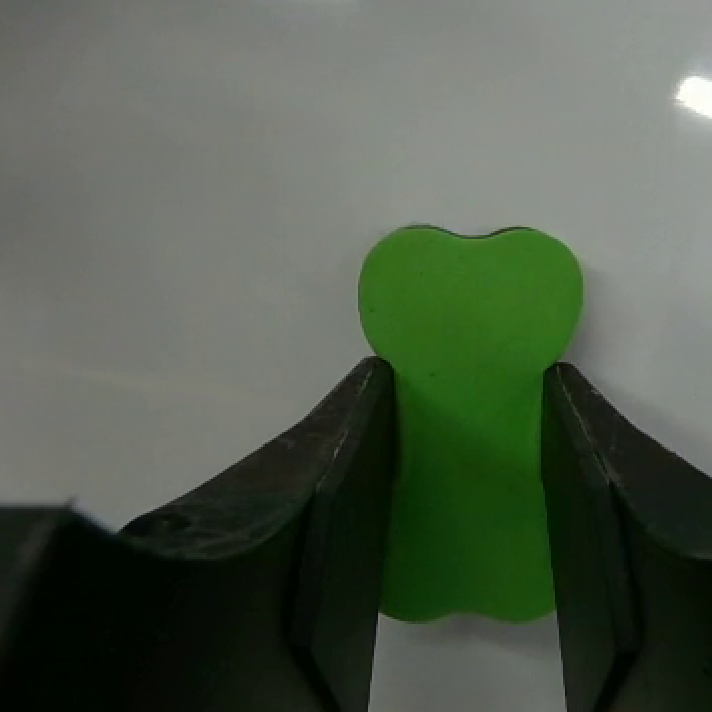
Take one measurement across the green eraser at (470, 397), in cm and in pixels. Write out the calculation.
True size ≈ 6.2 cm
Opposite edges: (470, 238), (470, 612)
Size in pixels = 612 - 238 = 374 px
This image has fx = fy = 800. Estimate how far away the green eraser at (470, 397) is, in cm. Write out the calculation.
Depth = focal length × true size / size in pixels = 800 × 6.2 / 374 = 13.3 cm
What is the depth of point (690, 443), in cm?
16.9
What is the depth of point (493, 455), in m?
0.13
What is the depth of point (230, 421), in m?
0.16
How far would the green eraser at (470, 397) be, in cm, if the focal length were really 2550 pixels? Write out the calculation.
Depth = focal length × true size / size in pixels = 2550 × 6.2 / 374 = 42.3 cm
